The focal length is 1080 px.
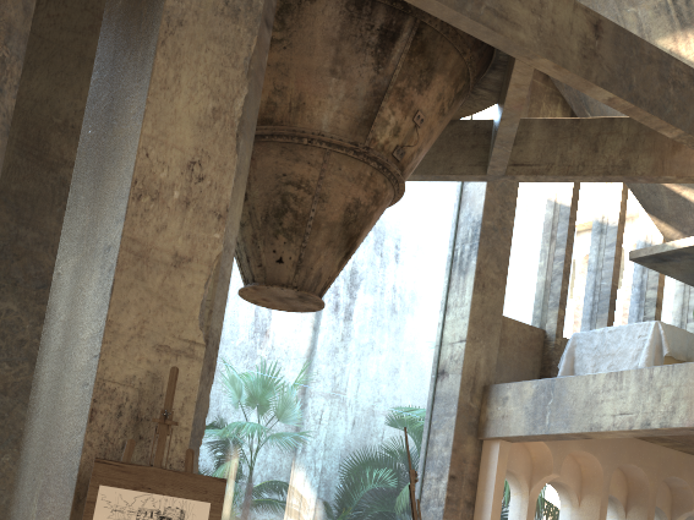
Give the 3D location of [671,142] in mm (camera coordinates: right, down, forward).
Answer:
(3288, -1160, 11482)

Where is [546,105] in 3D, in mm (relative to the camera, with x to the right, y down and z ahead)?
(2802, -2134, 15912)

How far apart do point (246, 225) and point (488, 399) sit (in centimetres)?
548

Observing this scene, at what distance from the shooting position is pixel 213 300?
25.8 ft

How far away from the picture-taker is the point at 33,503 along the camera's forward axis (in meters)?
6.04

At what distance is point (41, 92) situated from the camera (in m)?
9.64

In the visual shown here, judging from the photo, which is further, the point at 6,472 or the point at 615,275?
the point at 615,275

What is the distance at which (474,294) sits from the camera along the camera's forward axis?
14427 millimetres

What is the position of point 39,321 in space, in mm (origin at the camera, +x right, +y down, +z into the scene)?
(-2668, 521, 9233)

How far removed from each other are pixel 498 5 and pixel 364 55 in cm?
117

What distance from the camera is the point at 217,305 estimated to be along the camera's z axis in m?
7.94

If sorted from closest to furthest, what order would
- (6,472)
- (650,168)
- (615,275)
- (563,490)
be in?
(6,472) → (650,168) → (615,275) → (563,490)

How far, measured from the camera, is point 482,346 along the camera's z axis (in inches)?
565

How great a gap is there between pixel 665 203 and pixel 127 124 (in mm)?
10421

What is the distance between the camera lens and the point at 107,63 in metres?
7.06

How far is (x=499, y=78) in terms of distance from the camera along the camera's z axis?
1128 cm

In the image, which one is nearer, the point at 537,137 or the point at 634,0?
the point at 537,137

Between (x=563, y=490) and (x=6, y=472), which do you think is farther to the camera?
(x=563, y=490)

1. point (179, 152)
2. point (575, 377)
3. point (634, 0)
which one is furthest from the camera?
point (634, 0)

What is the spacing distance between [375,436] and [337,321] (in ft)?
21.3

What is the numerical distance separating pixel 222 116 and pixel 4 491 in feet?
14.6

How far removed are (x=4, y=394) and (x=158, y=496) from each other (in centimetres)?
425

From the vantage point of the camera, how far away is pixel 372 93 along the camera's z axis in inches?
381
